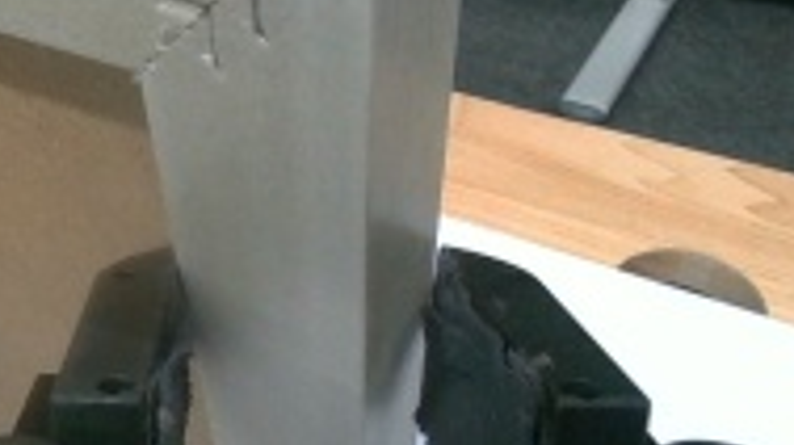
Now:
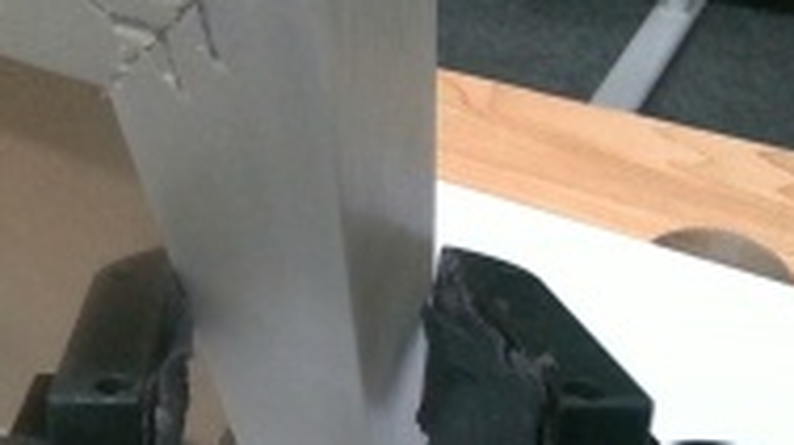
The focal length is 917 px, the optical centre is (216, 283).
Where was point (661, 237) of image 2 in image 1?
[630, 260]
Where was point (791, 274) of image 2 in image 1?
[761, 300]
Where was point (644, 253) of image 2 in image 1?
[613, 280]
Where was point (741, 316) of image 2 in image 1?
[709, 347]
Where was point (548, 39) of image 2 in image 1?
[524, 29]
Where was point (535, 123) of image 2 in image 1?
[504, 138]
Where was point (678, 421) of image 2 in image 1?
out of view
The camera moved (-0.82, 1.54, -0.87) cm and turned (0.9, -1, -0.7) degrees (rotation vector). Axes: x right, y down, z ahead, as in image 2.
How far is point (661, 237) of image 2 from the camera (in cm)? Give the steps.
Same point in image 1: (630, 260)
Lens distortion: small
Without the rotation = (630, 260) rotated by (-0.9, 1, 0.7) degrees = (649, 279)
Shift in y = 279 - 237 = 42 px
Pixels from centre = 279 - 283 = -4 px
Depth = (focal length * move down - pixels from centre * move ahead) / shift = (917 * 1.54 - (-4) * (-0.87)) / 42 = (1412.18 - 3.48) / 42 = 1408.7 / 42 = 33.5 cm
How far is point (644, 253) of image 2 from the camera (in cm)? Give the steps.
Same point in image 1: (613, 280)
Lens distortion: small
Without the rotation = (613, 280) rotated by (-0.9, 1, 0.7) degrees = (632, 299)
Shift in y = 299 - 253 = 46 px
Pixels from centre = 299 - 283 = 16 px
Depth = (focal length * move down - pixels from centre * move ahead) / shift = (917 * 1.54 - 16 * (-0.87)) / 46 = (1412.18 - (-13.92)) / 46 = 1426.1 / 46 = 31.0 cm
